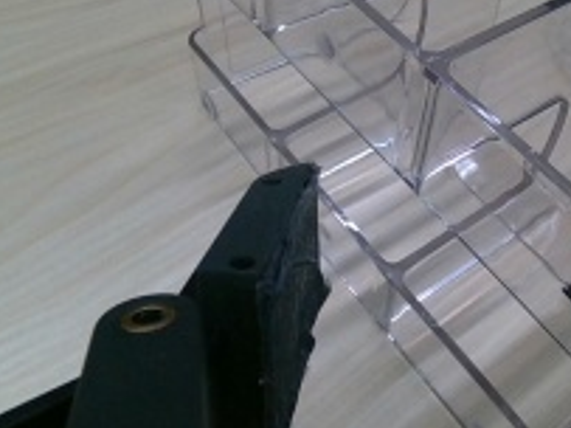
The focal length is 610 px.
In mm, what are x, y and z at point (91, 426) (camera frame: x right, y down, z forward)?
(-17, 19, 59)

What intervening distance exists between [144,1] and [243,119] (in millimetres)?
135

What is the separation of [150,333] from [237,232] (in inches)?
0.76

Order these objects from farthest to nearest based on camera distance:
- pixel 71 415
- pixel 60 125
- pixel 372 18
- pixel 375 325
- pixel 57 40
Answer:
pixel 57 40 → pixel 60 125 → pixel 375 325 → pixel 372 18 → pixel 71 415

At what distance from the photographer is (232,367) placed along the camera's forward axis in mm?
78

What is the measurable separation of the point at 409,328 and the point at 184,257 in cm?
10.1

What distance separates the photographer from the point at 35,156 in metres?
0.311

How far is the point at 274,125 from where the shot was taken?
322mm

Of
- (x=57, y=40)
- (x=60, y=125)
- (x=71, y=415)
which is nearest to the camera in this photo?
(x=71, y=415)

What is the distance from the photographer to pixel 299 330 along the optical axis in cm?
9.0

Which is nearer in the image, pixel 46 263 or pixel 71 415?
pixel 71 415

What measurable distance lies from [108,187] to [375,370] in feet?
0.487

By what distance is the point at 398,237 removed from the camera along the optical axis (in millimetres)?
277

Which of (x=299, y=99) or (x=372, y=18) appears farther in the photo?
(x=299, y=99)

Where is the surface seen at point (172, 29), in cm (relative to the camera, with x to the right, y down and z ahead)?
(-6.3, -10.7, 36.8)

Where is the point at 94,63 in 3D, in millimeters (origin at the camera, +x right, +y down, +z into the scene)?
(-101, -82, 350)

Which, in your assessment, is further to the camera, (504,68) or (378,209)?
(378,209)

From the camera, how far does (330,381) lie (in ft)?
0.790

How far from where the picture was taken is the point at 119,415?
60mm

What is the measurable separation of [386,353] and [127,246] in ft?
0.393

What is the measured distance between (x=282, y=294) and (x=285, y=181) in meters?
0.024

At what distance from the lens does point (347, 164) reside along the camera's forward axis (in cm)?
30.5

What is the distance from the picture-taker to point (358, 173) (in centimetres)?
30.1
